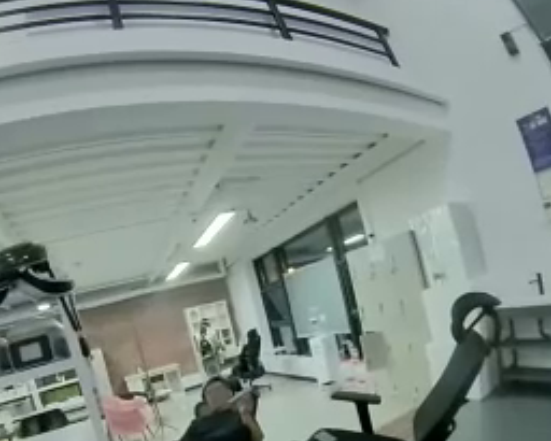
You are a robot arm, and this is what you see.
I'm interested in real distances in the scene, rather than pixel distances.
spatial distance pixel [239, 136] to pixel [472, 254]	213.9 centimetres
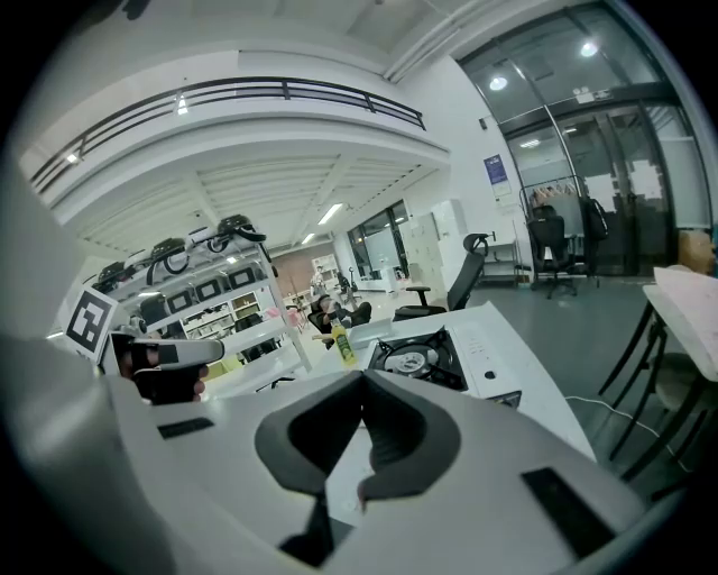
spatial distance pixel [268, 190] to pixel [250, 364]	253.5 centimetres
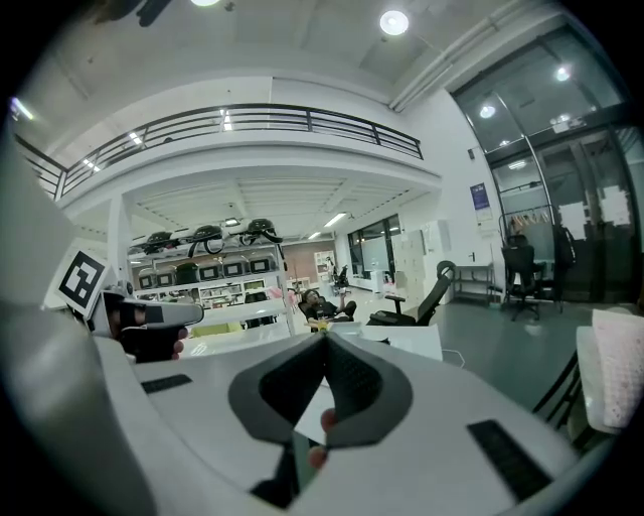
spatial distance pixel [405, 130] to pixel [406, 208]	194.2 centimetres
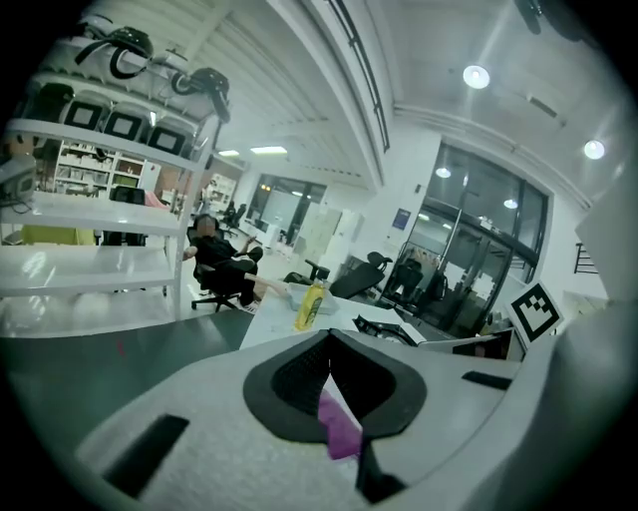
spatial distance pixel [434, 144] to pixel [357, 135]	275.4 centimetres
